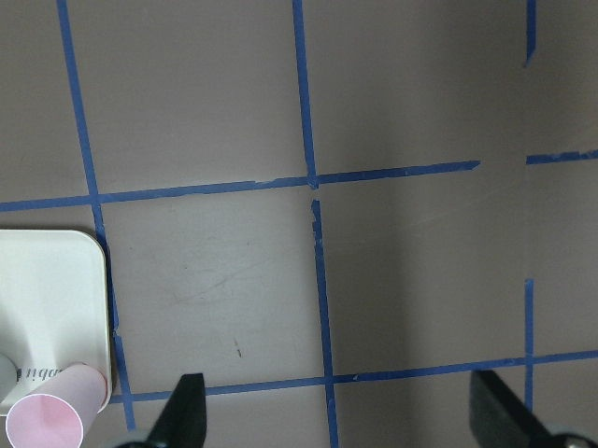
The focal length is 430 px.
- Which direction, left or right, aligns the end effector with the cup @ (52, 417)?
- Left
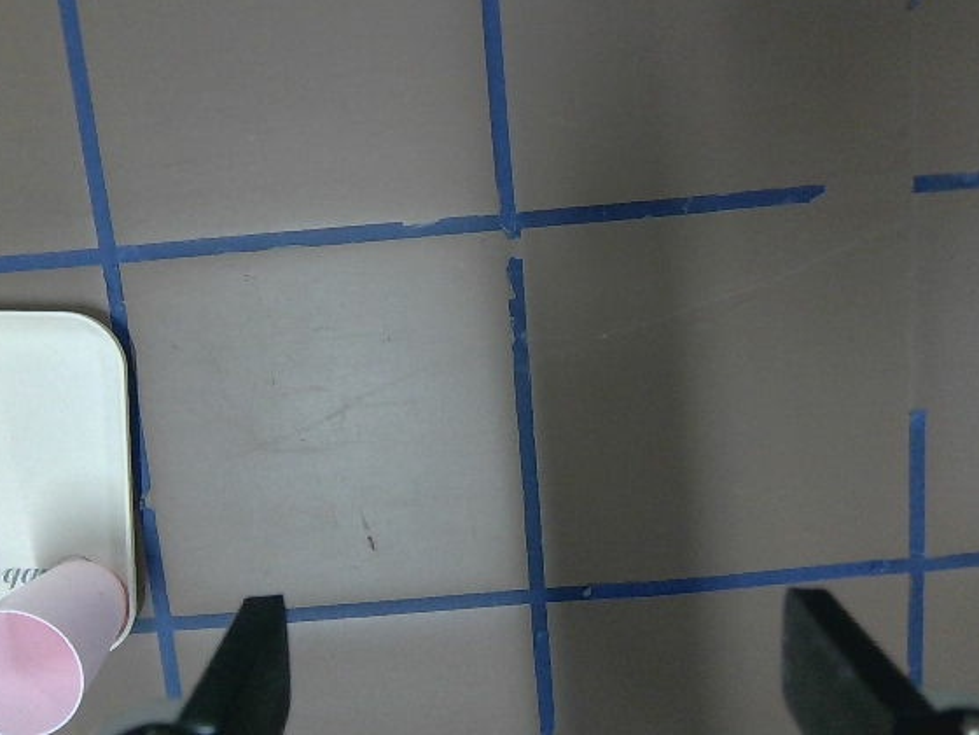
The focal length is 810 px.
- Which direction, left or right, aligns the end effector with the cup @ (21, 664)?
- Left
